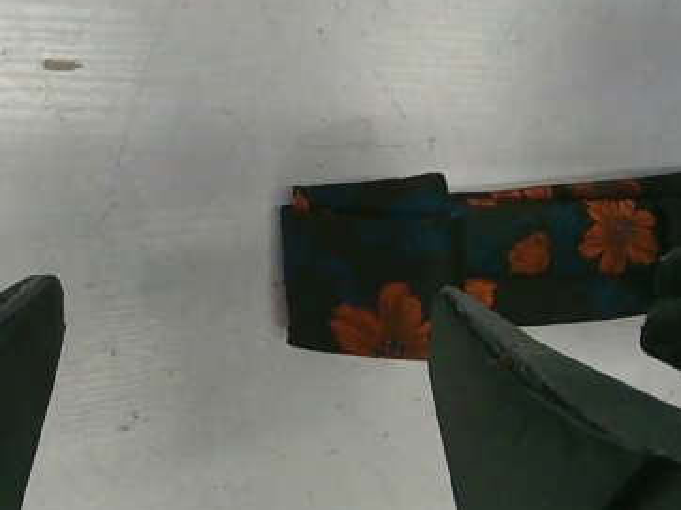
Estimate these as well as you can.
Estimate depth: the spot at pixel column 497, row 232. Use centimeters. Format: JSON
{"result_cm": 30.6}
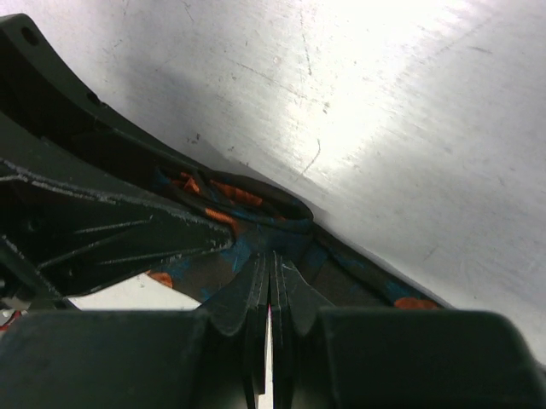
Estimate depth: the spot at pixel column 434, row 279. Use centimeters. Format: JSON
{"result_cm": 15.4}
